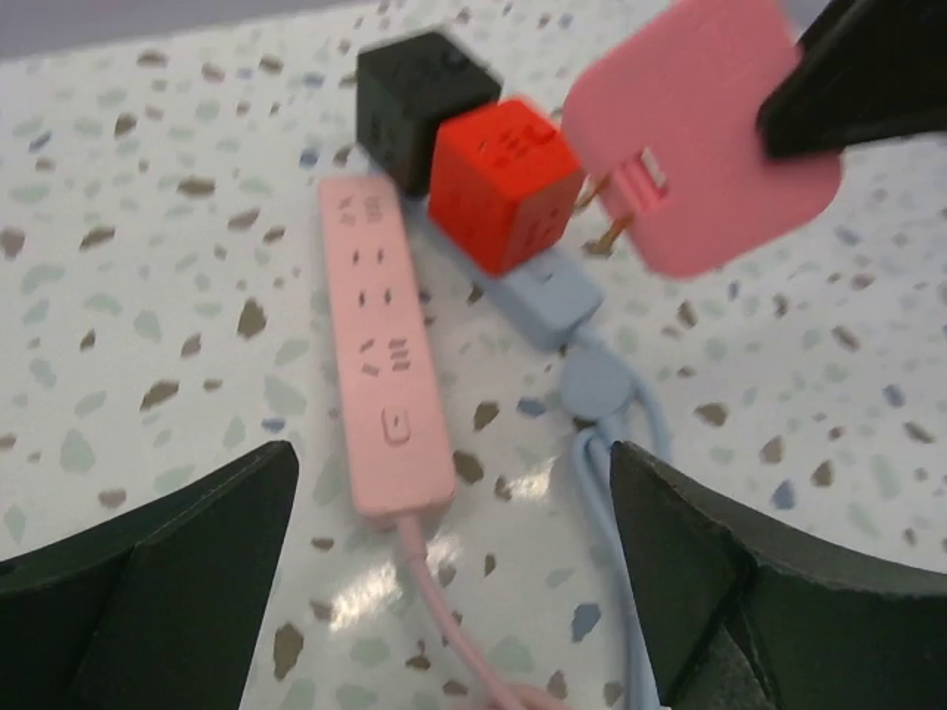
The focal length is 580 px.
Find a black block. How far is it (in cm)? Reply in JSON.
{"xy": [419, 82], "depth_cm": 29.8}
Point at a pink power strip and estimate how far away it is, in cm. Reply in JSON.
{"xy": [392, 414], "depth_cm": 25.4}
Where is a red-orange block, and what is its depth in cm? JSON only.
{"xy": [508, 176], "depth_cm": 27.2}
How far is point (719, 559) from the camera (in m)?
0.083
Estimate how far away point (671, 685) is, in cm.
10.4
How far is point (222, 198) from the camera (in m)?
0.344
